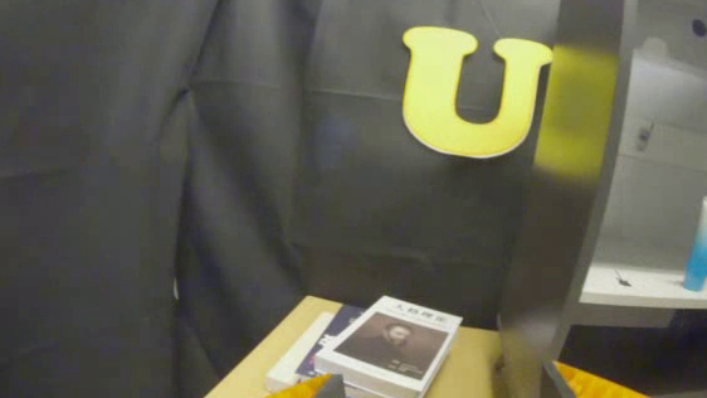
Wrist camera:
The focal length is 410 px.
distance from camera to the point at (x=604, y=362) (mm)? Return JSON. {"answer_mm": 530}
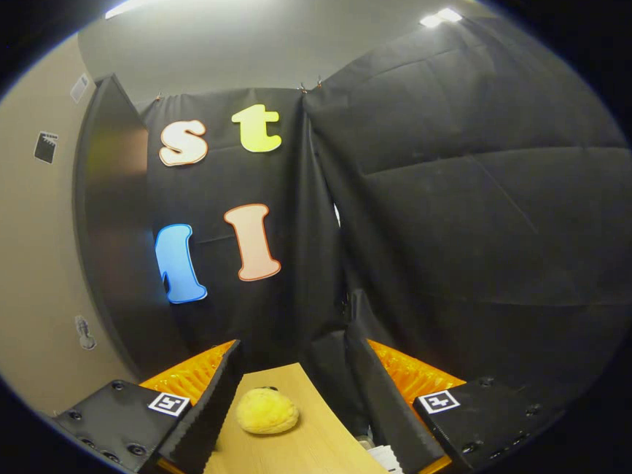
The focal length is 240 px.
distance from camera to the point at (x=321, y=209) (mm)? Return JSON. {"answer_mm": 802}
